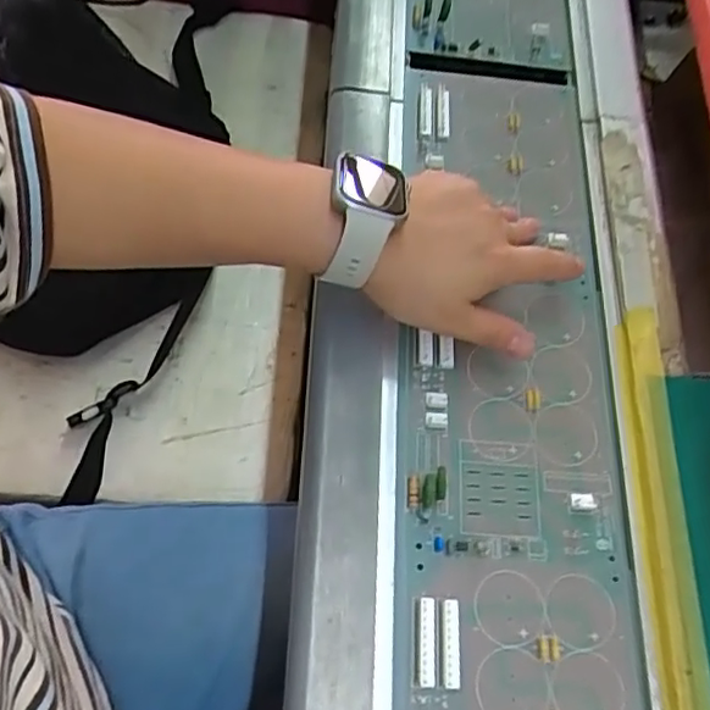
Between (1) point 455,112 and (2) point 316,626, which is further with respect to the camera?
(1) point 455,112

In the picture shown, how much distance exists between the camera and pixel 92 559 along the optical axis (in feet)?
1.51

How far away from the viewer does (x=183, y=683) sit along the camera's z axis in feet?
1.50

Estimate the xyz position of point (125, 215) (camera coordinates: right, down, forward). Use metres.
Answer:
(-0.113, -0.069, 0.345)

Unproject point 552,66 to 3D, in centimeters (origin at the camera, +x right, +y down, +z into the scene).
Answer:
(14.6, -21.3, 52.0)

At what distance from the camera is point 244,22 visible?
77.4 centimetres

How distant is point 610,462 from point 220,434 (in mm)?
334

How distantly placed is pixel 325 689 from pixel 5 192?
0.875 feet

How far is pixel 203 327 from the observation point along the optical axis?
0.64 meters

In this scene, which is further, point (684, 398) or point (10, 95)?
point (684, 398)

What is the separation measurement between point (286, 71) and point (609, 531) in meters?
0.63

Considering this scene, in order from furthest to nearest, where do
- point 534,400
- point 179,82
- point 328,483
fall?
point 179,82, point 534,400, point 328,483

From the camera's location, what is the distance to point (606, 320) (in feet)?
1.39

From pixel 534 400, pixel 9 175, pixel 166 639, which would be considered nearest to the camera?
pixel 9 175

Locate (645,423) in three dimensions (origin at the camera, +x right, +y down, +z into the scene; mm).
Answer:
(162, 38, 392)

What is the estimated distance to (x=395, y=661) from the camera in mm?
331

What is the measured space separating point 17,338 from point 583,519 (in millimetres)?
477

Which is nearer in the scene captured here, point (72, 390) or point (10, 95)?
point (10, 95)

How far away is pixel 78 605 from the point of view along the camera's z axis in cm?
44.1

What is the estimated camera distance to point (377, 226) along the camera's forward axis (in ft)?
1.05

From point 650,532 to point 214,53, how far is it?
24.95 inches

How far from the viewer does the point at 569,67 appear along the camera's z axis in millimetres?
515

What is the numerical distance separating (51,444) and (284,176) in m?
0.37
